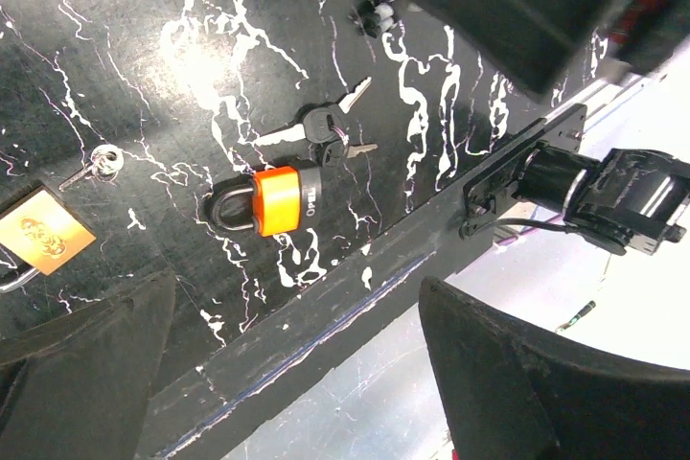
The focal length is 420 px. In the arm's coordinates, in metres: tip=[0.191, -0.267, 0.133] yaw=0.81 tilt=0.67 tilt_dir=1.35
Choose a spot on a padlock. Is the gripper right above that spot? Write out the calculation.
Padlock: at (35, 229)
Spot straight below the gripper: (176, 171)
Error right in the picture: about -0.075 m
Error up in the picture: about -0.008 m
Picture right, in the arm's axes = (cos(yaw), sin(yaw)) = (cos(0.81), sin(0.81)) = (0.689, 0.724)
Picture up, in the arm's axes = (-sin(yaw), cos(yaw)) = (-0.724, 0.689)
Move = error right * picture right + error up * picture up = -0.075 * (0.689, 0.724) + (-0.008) * (-0.724, 0.689) = (-0.046, -0.060) m
Target = tip + move = (0.191, -0.267) + (-0.046, -0.060) = (0.145, -0.327) m
Distance to move = sqrt((-0.046)^2 + (-0.060)^2) = 0.076 m
Lined up (within 0.02 m)? 0.076 >= 0.02, so no
